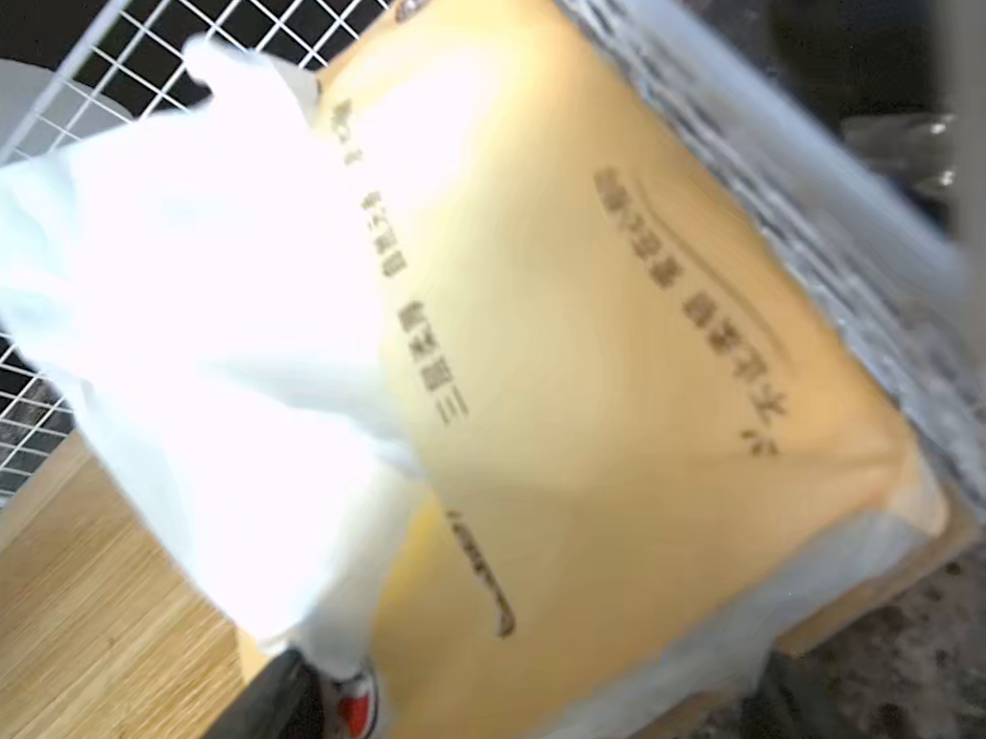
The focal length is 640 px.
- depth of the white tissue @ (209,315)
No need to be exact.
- 10 cm
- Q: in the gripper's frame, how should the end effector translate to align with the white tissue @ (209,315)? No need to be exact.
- Left: 5 cm, up: 4 cm
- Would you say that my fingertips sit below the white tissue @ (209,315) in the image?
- Yes
